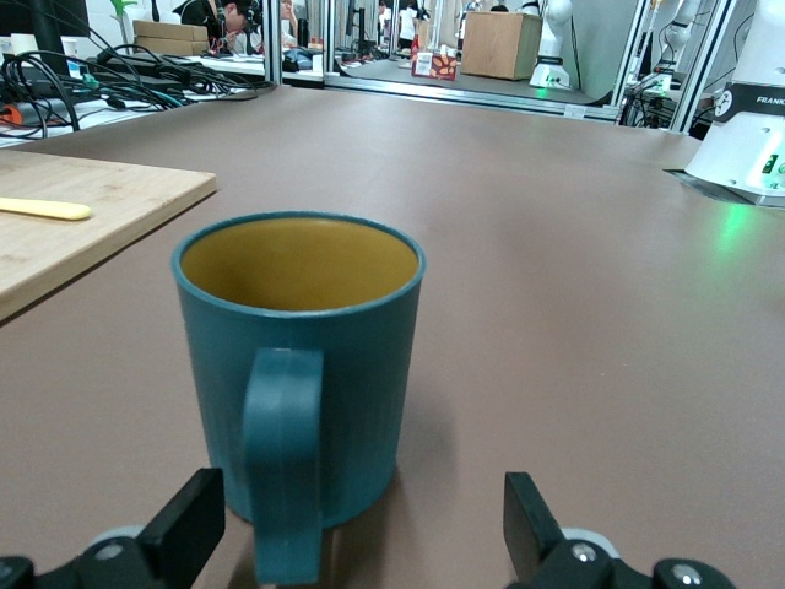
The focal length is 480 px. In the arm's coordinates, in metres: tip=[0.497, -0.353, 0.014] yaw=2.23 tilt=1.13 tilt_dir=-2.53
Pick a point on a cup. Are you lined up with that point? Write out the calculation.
Cup: pixel (302, 357)
Where the gripper would land if it went straight down: (366, 479)
Offset right in the image ≈ -0.019 m
Offset up in the image ≈ -0.010 m, after correcting for the viewing angle (in raw pixels, the point is above the landing spot)
Image right, in the arm's axes = (cos(yaw), sin(yaw)) = (cos(2.23), sin(2.23)) = (-0.612, 0.790)
Image up, in the arm's axes = (-sin(yaw), cos(yaw)) = (-0.790, -0.612)
Move = offset right × image right + offset up × image up = -0.019 × (-0.612, 0.790) + (-0.010) × (-0.790, -0.612) = (0.020, -0.009) m
New position = tip + move = (0.497, -0.353) + (0.020, -0.009) = (0.517, -0.362) m
Distance to move = √(0.020² + (-0.009)²) = 0.022 m
Lined up (within 0.02 m)? 0.022 ≥ 0.02, so no
